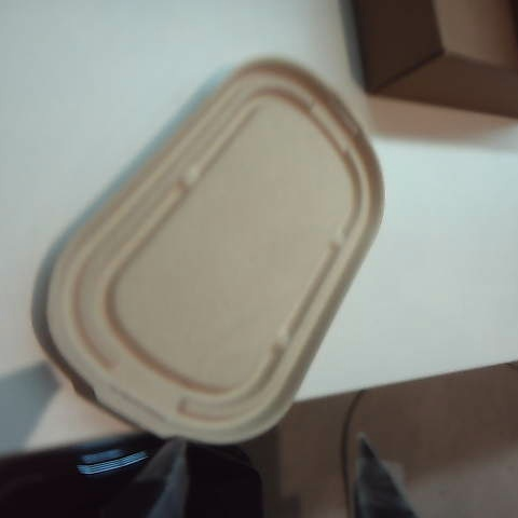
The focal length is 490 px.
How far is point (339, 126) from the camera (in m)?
0.295
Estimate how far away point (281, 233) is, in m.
0.261
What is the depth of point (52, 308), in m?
0.193
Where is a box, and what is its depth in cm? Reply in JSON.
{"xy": [512, 58], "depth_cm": 44.8}
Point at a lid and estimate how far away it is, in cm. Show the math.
Location: (195, 294)
Edges: (139, 172), (316, 345)
Size in the image = sqrt((316 - 139)^2 + (345 - 172)^2) = 248 px
Physical size: about 12.2 cm
Depth = focal length * physical size / size in the image = 490 * 12.2 / 248 = 24.1 cm
